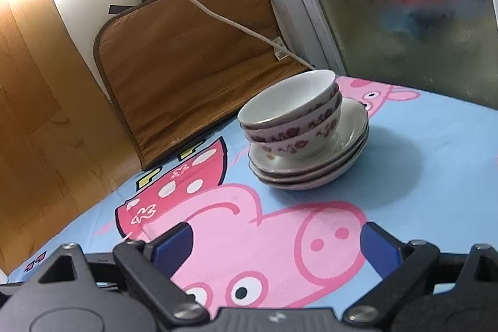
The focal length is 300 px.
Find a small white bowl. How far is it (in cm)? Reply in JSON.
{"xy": [302, 90], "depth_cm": 27.6}
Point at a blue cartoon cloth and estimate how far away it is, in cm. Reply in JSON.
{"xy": [454, 174], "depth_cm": 20.6}
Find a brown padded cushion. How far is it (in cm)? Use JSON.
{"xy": [176, 70], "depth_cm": 53.2}
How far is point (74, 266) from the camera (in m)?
0.07
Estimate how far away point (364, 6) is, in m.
0.47
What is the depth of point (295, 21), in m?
0.60
